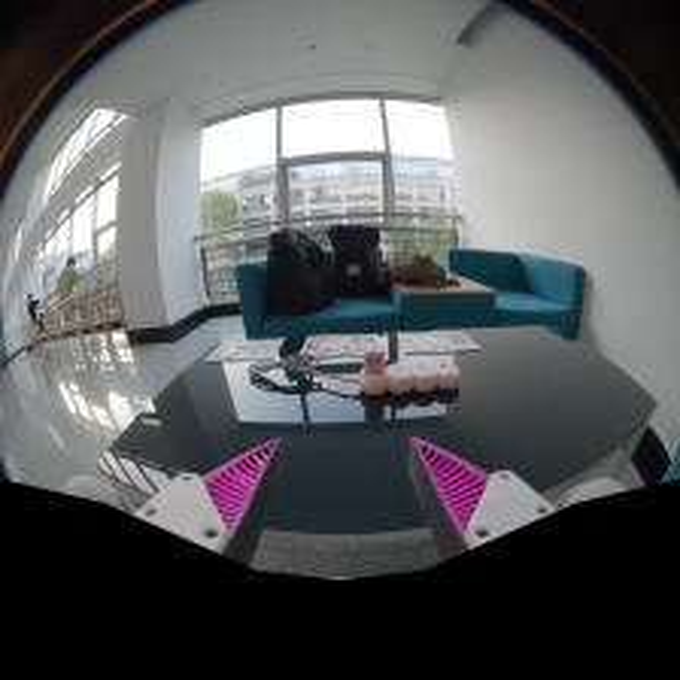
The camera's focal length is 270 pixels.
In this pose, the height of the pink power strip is 6.2 centimeters.
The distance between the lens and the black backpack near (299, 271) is 112.5 centimeters.
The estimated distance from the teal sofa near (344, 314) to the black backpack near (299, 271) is 27.4 centimeters.
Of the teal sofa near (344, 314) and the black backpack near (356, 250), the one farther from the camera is the black backpack.
